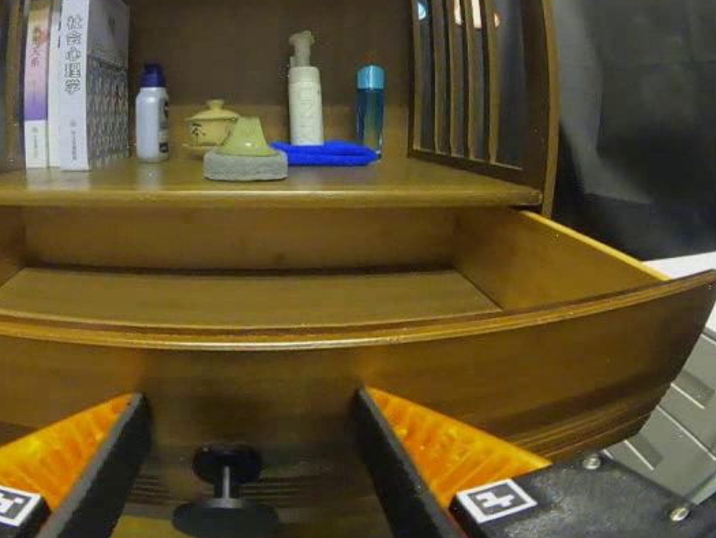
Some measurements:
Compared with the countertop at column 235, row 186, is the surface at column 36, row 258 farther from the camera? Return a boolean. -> True
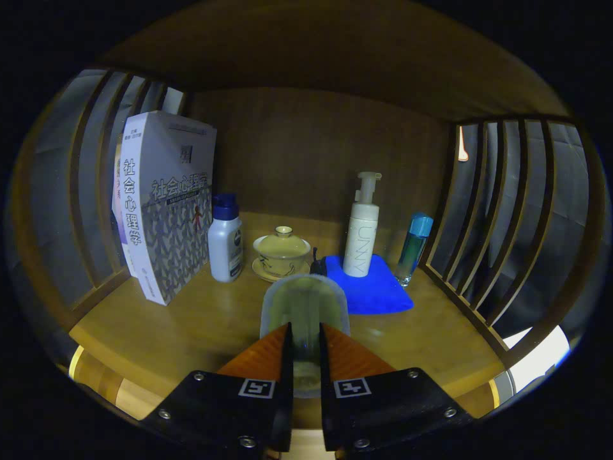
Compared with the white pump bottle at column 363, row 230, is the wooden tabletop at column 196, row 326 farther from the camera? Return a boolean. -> False
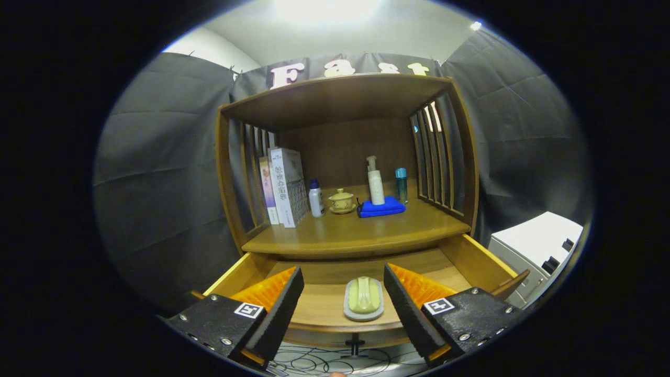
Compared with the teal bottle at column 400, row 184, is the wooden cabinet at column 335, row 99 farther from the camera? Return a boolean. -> False
